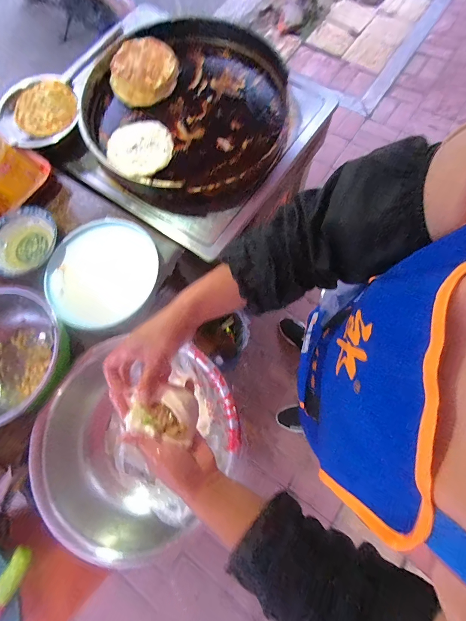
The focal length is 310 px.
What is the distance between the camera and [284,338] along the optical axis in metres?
1.407

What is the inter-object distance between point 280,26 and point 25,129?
7.166ft

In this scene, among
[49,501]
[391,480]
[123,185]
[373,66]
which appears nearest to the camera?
[391,480]

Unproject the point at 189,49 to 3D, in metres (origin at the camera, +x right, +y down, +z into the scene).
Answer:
(-0.133, -0.788, 0.926)

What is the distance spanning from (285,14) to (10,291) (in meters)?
2.656

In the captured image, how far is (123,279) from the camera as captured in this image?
715mm

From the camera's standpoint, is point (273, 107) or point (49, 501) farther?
point (273, 107)

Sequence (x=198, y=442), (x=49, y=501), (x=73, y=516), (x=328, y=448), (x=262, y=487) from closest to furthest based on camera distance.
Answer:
(x=328, y=448) < (x=198, y=442) < (x=49, y=501) < (x=73, y=516) < (x=262, y=487)

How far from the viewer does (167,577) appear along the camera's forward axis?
1.196 metres

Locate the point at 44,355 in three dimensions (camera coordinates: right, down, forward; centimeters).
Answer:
(-40.2, 9.6, 65.7)

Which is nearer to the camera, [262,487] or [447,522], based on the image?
[447,522]

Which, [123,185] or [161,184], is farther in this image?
[123,185]

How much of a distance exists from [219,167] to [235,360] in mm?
720

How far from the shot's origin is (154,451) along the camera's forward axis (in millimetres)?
360

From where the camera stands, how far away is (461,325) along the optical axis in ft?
0.596

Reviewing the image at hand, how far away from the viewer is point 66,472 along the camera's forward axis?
2.129 feet

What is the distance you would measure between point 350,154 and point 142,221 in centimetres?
152.2

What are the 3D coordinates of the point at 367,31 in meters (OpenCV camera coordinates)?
(0.914, -1.895, 2.089)

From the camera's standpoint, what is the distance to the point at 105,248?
71.7 cm

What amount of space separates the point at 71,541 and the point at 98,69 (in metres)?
1.102

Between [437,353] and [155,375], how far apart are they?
0.293 meters

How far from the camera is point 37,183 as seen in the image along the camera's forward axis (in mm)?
772

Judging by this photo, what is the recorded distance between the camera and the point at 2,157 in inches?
28.45
